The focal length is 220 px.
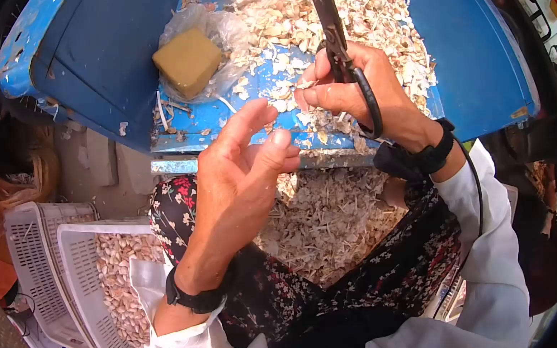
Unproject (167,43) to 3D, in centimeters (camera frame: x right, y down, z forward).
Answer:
(-17.8, -20.7, 27.4)

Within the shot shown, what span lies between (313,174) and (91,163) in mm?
736

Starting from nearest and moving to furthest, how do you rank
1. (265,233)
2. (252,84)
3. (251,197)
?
(251,197) < (252,84) < (265,233)

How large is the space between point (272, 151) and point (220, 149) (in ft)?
0.132

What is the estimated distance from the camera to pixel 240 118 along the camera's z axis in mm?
179

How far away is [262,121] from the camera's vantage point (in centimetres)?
21.4

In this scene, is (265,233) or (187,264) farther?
(265,233)

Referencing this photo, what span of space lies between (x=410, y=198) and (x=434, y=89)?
269mm

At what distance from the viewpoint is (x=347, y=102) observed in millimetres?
174

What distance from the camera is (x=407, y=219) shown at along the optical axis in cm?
38.6

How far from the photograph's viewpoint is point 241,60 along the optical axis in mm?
320

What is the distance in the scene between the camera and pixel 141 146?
0.850ft

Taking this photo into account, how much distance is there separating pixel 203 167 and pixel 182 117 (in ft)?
0.608

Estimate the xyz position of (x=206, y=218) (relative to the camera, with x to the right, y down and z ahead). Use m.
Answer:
(-0.055, 0.035, 0.163)

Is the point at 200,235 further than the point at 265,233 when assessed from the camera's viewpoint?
No

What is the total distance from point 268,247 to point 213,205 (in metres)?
0.497

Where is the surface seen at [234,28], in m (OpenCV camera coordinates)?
(-0.070, -0.239, 0.302)

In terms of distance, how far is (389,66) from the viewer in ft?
0.549

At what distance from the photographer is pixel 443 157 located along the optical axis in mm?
187

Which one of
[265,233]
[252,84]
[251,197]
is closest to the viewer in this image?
[251,197]

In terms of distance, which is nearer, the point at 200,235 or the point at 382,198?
the point at 200,235

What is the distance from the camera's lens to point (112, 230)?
364mm

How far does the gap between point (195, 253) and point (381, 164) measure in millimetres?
220
